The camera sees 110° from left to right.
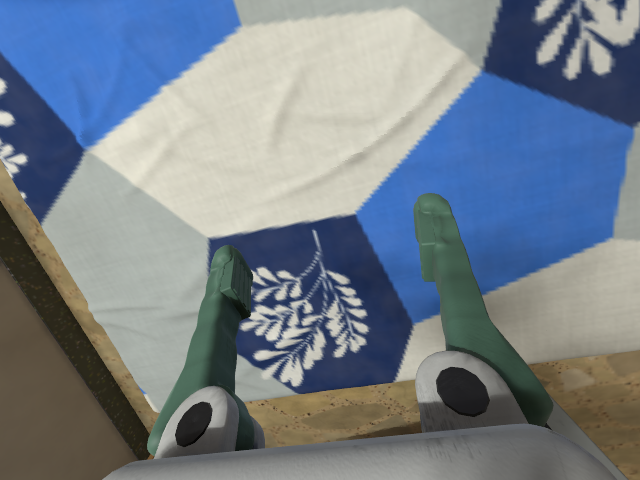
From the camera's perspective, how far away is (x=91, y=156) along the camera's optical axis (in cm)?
28.6

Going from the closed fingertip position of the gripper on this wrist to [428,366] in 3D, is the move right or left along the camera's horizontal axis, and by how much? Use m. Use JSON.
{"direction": "right", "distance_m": 0.022}

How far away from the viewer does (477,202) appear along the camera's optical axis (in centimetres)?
26.1

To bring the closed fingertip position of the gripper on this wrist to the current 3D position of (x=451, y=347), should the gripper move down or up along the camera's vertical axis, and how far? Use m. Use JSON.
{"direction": "down", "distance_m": 0.027}

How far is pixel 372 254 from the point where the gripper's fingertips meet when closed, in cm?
16.8

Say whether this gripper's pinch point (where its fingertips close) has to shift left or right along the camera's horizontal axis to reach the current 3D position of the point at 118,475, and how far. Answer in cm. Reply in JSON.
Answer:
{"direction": "left", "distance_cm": 4.1}

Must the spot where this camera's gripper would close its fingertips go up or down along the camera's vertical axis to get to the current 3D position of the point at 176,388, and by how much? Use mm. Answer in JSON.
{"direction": "down", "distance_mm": 45}

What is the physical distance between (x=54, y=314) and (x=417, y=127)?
164.3 cm

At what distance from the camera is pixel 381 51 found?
22.8 cm

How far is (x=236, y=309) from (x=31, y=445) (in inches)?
62.52

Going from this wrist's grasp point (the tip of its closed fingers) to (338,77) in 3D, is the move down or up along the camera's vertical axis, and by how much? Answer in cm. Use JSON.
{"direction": "up", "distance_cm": 17.1}

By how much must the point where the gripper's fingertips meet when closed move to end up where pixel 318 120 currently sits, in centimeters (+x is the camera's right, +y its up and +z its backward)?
(-0.5, 13.2, -11.4)

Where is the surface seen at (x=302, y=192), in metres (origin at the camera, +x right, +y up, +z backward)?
(-0.021, 0.058, -0.275)

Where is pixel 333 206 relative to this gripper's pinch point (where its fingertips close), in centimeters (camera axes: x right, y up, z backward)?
(1.3, 4.2, -14.2)

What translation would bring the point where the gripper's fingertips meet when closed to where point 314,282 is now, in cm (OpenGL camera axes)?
(-1.1, -5.7, -17.3)

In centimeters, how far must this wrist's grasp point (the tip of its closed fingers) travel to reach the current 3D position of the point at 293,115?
18.2

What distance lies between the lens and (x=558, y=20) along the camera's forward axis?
0.209 m

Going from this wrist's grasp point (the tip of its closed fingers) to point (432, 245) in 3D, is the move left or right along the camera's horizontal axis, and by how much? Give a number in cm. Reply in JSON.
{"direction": "right", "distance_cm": 4.2}

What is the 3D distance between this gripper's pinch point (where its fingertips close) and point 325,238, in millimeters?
153

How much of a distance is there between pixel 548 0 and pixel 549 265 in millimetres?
266
